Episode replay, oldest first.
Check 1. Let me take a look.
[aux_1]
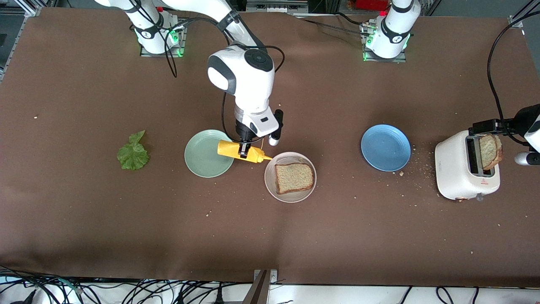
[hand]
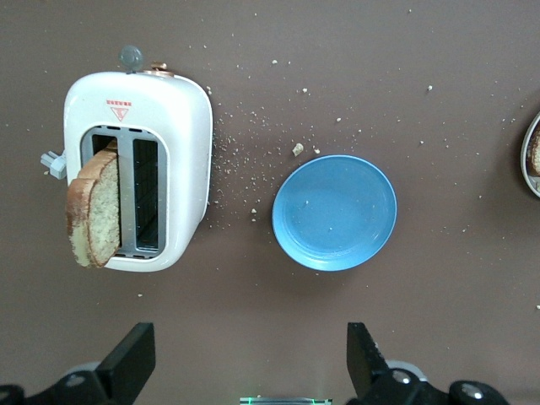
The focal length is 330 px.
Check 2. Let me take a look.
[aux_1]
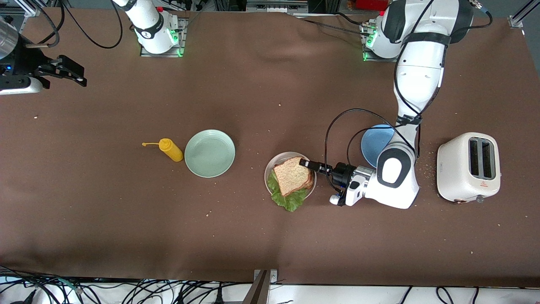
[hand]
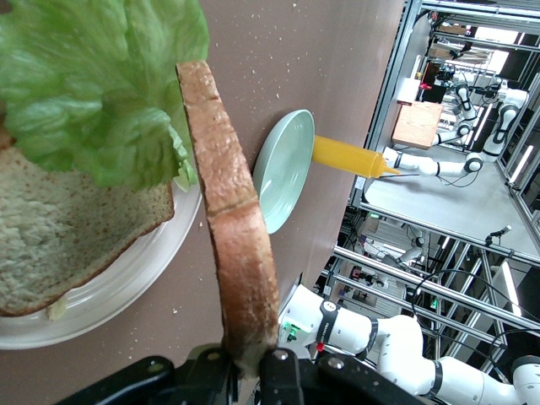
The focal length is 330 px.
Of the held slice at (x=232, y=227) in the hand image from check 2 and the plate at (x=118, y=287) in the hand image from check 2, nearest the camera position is the held slice.
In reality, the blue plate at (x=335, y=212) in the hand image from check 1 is 19.8 cm wide.
